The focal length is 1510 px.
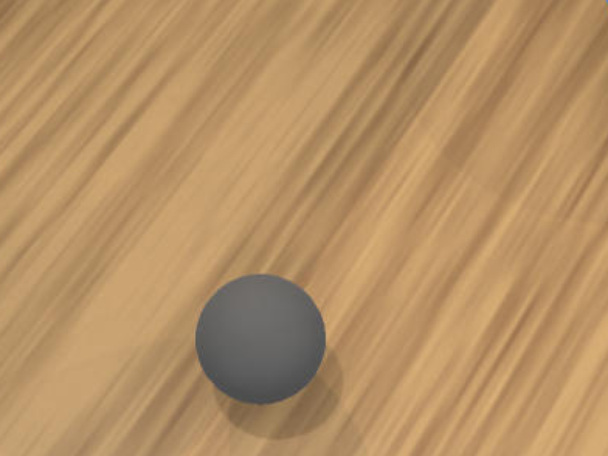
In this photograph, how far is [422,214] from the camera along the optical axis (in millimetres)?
544

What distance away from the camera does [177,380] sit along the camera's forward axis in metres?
0.512

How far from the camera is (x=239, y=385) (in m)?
0.478

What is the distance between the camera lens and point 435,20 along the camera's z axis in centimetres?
59.6

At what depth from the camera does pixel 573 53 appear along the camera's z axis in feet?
1.909
